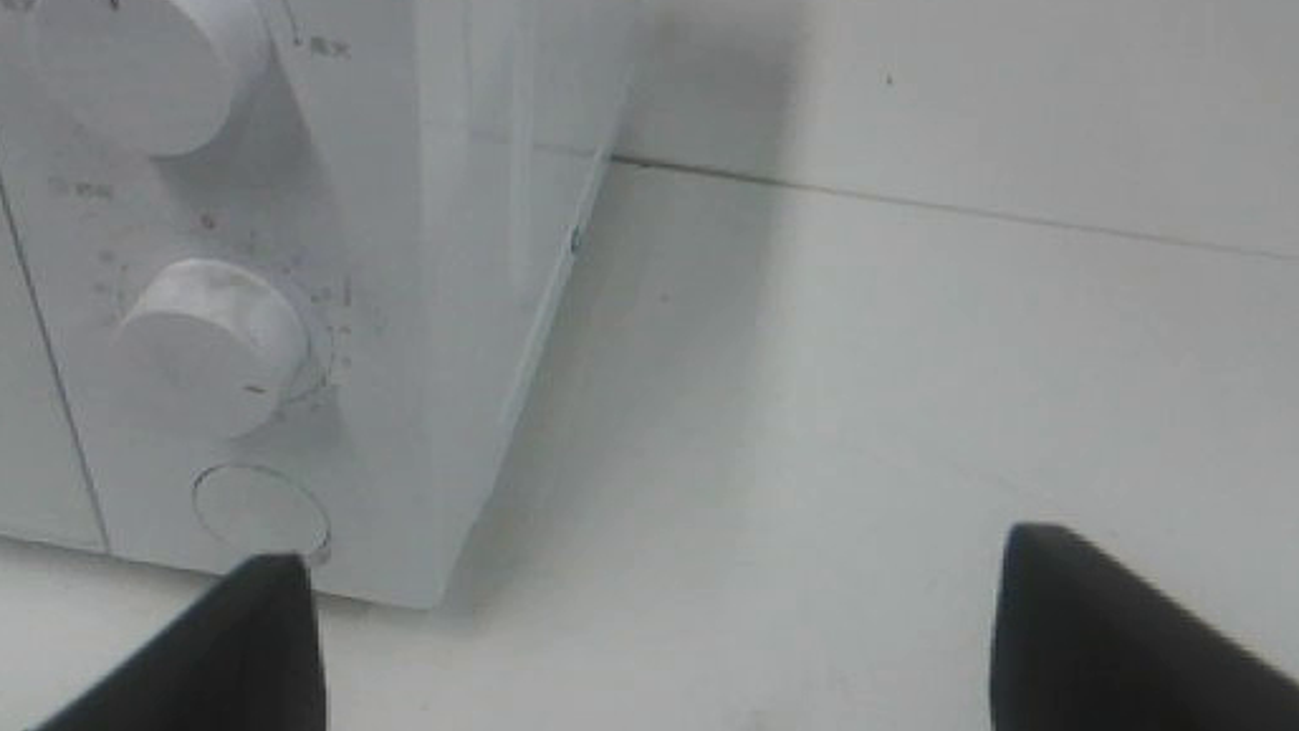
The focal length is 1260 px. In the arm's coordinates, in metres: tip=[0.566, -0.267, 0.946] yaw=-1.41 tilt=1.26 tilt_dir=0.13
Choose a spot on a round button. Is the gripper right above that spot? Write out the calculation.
Round button: at (259, 507)
Spot straight below the gripper: below the image
Gap right in the image ≈ -0.074 m
Gap up in the image ≈ 0.139 m
Image right, in the arm's axes = (cos(yaw), sin(yaw)) = (cos(-1.41), sin(-1.41)) = (0.160, -0.987)
Image up, in the arm's axes = (-sin(yaw), cos(yaw)) = (0.987, 0.160)
Move = gap right × image right + gap up × image up = -0.074 × (0.160, -0.987) + 0.139 × (0.987, 0.160) = (0.125, 0.095) m
Target = tip + move = (0.566, -0.267) + (0.125, 0.095) = (0.691, -0.172) m
Distance to move = √(0.125² + 0.095²) = 0.157 m
Lined up (within 0.02 m)? 0.157 ≥ 0.02, so no
